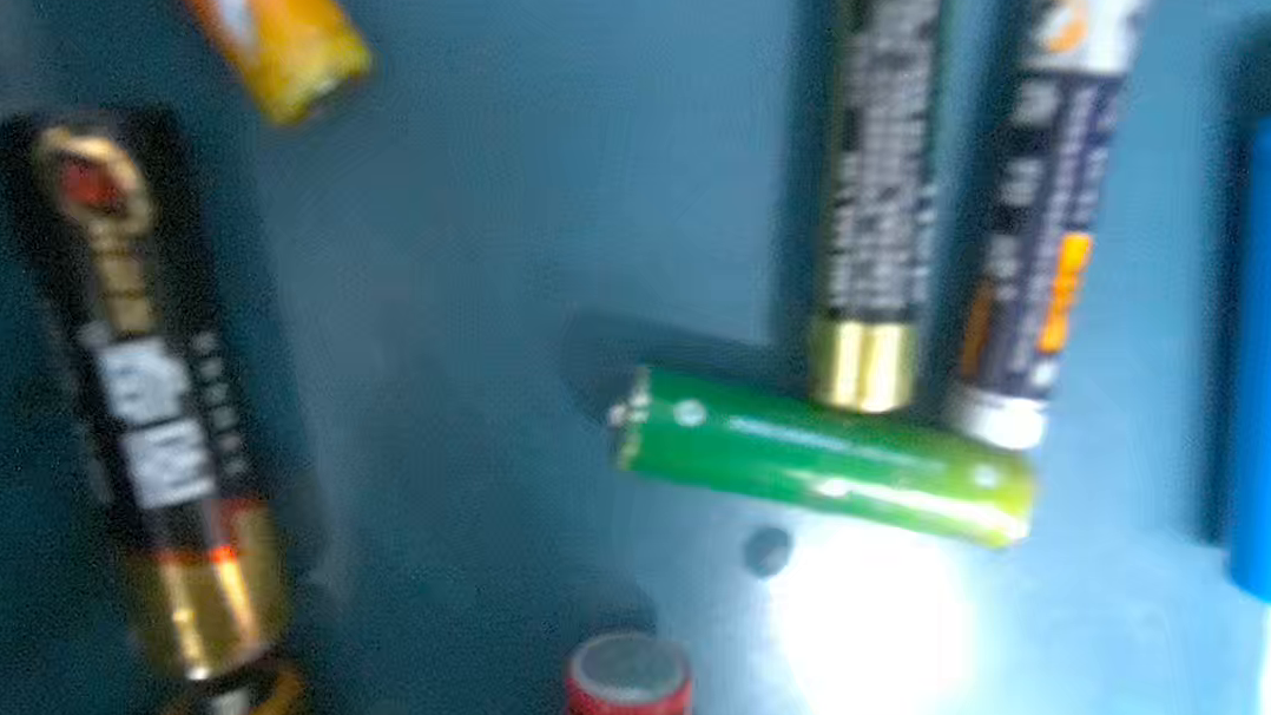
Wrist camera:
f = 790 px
**Question:** How long is the black copper-ended battery at (96, 177), as best you can tell?
**Answer:** About 5.1cm.

**Question:** What's the depth of the black copper-ended battery at (96, 177) in this frame?
**Answer:** Approximately 6.8cm.

